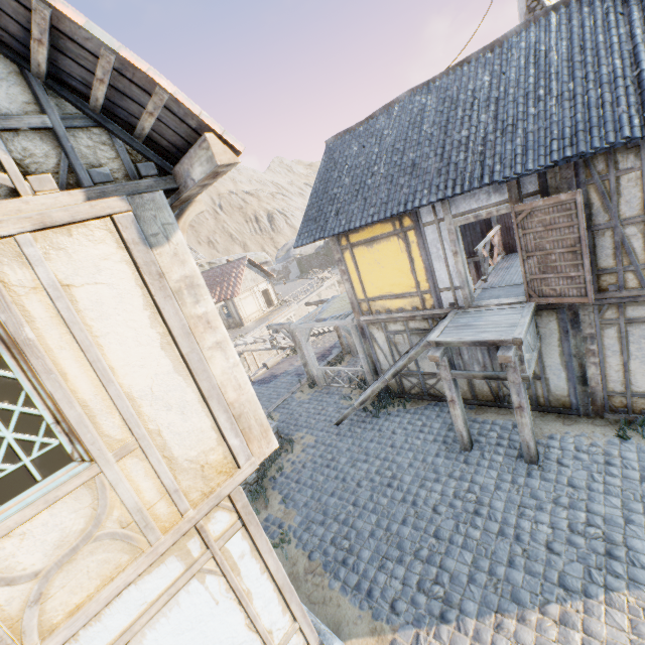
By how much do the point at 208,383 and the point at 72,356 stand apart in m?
1.14

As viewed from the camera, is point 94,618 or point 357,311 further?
point 357,311

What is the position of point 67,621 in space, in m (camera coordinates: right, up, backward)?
(-1.94, -2.26, -2.44)

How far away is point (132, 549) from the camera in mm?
2787

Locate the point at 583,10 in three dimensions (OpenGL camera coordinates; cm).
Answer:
(537, 643, -664)

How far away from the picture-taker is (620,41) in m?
5.83

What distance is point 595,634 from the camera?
4355 millimetres

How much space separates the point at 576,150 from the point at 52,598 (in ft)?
28.3

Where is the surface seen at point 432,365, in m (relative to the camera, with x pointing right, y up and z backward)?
(3.33, -1.29, -9.73)

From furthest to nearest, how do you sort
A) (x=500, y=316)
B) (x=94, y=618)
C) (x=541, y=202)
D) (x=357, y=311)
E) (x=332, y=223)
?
1. (x=357, y=311)
2. (x=332, y=223)
3. (x=500, y=316)
4. (x=541, y=202)
5. (x=94, y=618)

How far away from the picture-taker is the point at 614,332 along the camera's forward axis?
22.1 feet

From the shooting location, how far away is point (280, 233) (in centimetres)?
7675

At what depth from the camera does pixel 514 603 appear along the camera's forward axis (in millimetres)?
4945

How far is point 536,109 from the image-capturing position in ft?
21.0

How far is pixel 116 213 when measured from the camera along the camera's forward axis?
274cm

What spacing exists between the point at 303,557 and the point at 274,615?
317 cm

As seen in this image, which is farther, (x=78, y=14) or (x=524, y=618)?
(x=524, y=618)

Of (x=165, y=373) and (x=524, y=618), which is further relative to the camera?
(x=524, y=618)

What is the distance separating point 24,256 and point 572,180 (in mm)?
8165

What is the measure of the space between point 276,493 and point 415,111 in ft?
37.0

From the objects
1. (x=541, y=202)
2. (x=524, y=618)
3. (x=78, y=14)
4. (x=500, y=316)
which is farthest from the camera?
(x=500, y=316)

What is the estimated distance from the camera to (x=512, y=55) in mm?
7453

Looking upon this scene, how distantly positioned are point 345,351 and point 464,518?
10010mm
